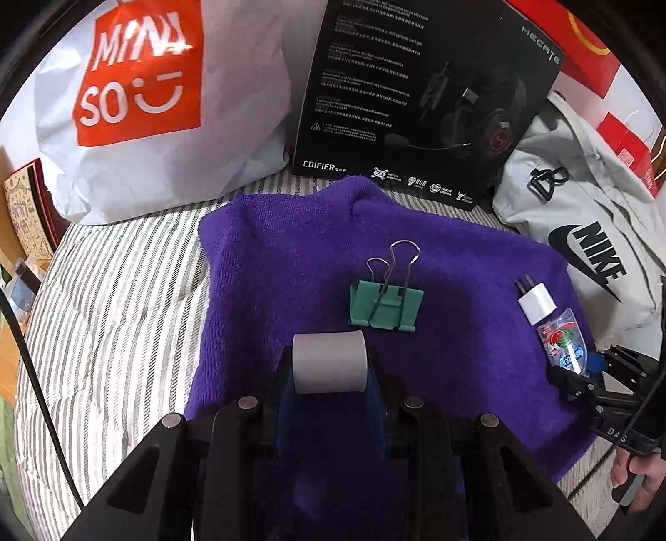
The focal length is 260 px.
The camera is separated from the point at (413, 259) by 171mm.
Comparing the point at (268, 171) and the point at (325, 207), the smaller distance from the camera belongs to the point at (325, 207).
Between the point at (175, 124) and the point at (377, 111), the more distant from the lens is the point at (377, 111).
